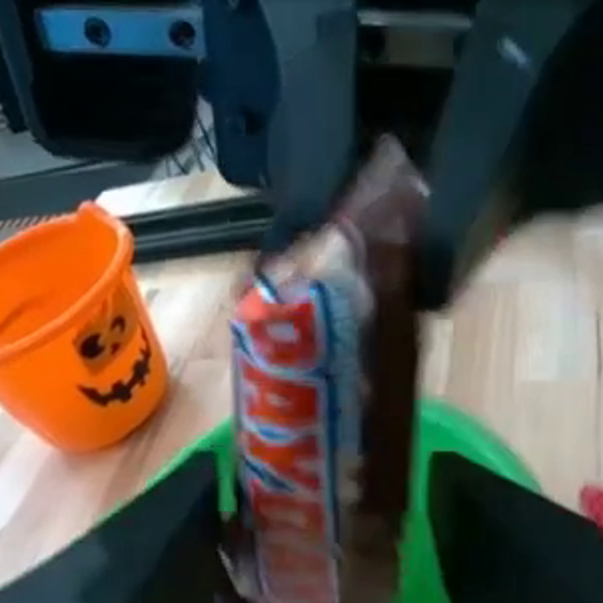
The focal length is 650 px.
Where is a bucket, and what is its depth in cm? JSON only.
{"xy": [90, 380], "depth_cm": 44.1}
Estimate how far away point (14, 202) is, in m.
3.44
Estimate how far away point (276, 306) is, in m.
0.07
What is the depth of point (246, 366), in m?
0.08
